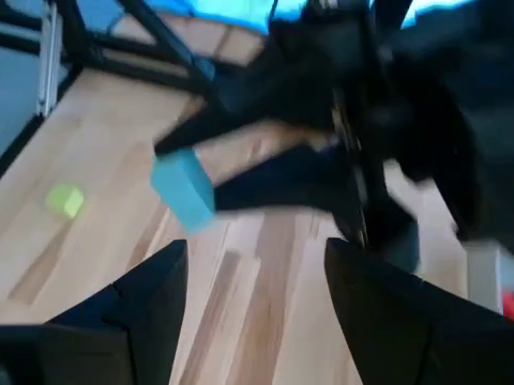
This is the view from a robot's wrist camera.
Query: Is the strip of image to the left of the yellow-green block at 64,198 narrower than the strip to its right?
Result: Yes.
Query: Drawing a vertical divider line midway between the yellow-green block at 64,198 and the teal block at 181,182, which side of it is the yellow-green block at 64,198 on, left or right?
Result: Left.
